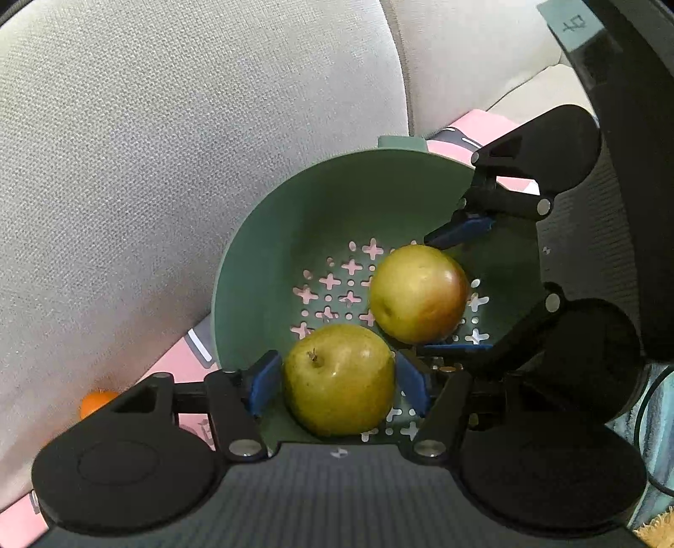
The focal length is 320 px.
If I'm looking through this camera, how far away is the spot at pixel (298, 163)?
A: 12.6 in
B: 8.4 in
B
If I'm looking through this camera, how far away is the yellow-green pear seen at (339, 379)?
A: 2.4 in
B: 4.6 in
B
If I'm looking through this camera, how far away is the green perforated plastic colander seen at (269, 261)?
A: 11.2 in
B: 7.0 in
B
If I'm looking through this camera, how far away is the spot at pixel (180, 334)?
A: 12.6 in
B: 8.3 in
B
If I'm looking through this camera, how far away is the spot at pixel (93, 318)?
A: 9.5 in
B: 6.0 in
B
